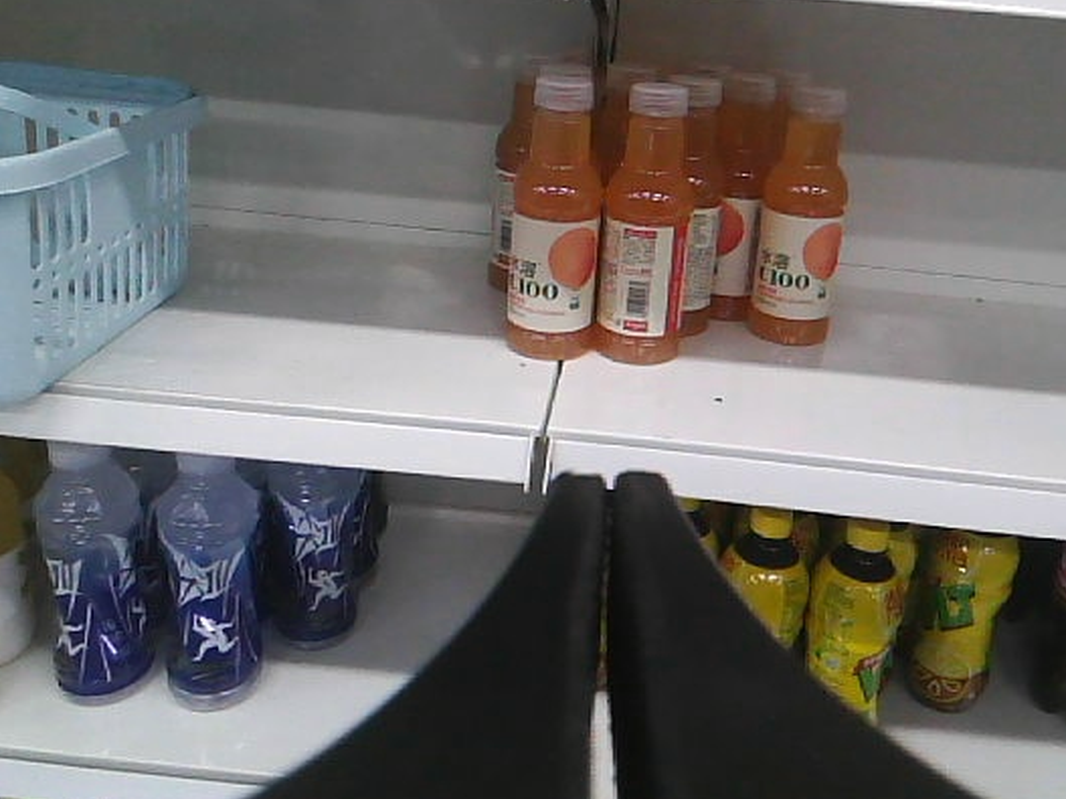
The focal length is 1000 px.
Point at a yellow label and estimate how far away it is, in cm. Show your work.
Position in the image: (852, 615)
Edges: (808, 628), (889, 648)
Size in the image = sqrt((889 - 808)^2 + (648 - 628)^2) = 83 px
Real size: about 5.8 cm
Depth = focal length * real size / size in the image = 1000 * 5.8 / 83 = 69.9 cm
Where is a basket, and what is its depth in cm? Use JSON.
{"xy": [75, 154], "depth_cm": 57.7}
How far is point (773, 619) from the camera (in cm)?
73.6
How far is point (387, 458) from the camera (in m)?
0.628
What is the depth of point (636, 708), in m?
0.079
